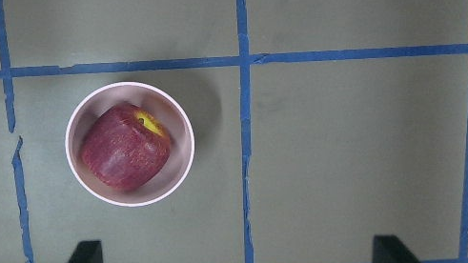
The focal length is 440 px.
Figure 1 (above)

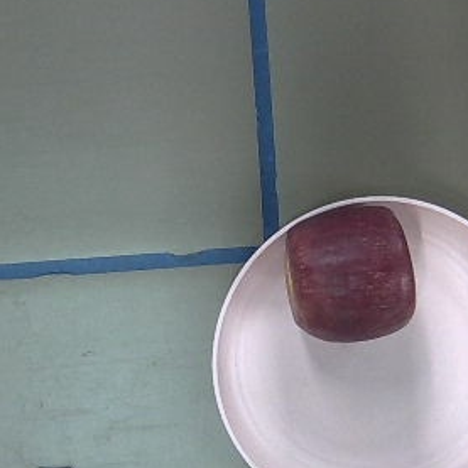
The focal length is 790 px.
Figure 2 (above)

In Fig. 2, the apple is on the right.
